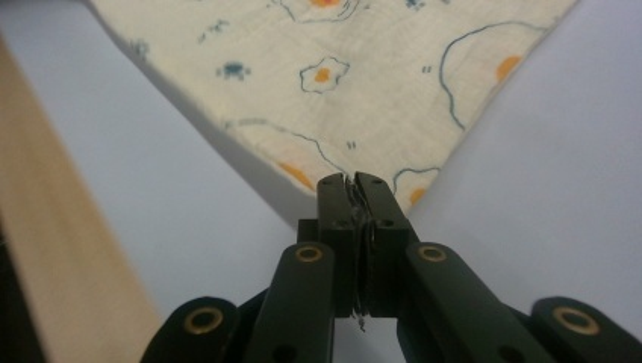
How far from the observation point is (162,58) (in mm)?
213

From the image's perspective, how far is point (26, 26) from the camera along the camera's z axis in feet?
0.791

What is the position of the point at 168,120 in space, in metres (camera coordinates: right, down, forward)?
(-0.088, -0.035, 0.191)

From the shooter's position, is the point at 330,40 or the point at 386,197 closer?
the point at 386,197

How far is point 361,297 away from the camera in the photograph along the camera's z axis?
0.270 feet

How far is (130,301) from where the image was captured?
0.145 m

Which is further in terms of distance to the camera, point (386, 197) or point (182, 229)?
point (182, 229)

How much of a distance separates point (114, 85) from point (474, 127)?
21.6cm

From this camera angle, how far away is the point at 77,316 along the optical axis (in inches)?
5.66

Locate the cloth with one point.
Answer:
[356,68]

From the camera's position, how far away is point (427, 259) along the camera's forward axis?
0.068 m

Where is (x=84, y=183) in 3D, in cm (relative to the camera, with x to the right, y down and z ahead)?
(-12.6, 0.1, 17.5)

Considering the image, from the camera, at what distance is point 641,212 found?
0.143 metres

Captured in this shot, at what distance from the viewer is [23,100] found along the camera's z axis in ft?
0.684

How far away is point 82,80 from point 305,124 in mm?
151

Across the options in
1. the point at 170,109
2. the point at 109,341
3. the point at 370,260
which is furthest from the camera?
the point at 170,109

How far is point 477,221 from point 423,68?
9.6cm

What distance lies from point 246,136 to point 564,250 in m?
0.160
